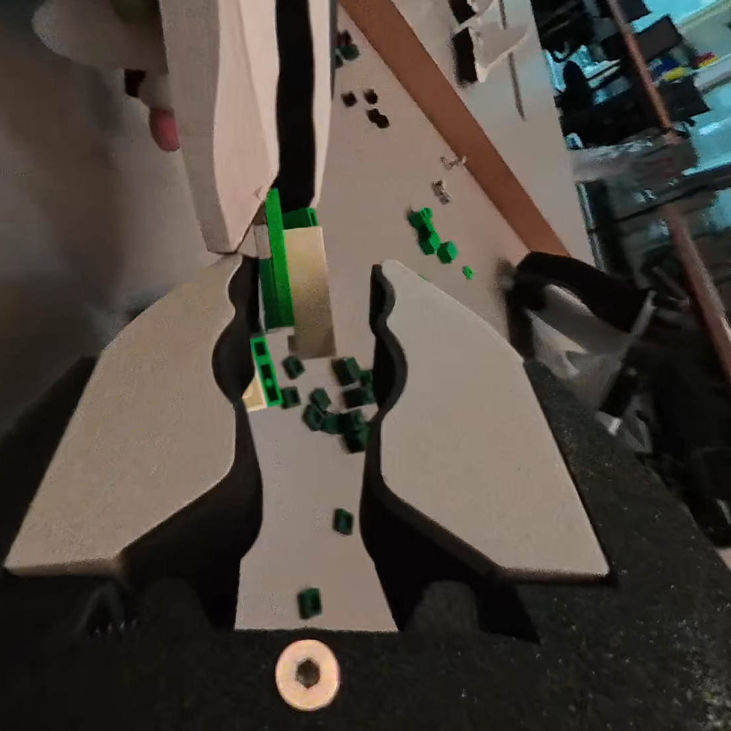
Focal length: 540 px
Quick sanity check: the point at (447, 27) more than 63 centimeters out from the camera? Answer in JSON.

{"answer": false}

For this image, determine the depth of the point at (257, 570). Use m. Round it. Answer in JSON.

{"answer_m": 0.18}

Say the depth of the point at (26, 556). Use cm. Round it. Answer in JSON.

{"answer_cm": 6}

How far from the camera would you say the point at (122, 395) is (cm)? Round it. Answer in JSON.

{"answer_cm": 8}

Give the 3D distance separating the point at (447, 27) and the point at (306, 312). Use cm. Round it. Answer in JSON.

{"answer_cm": 46}

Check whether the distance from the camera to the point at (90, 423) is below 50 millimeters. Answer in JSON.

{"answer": false}

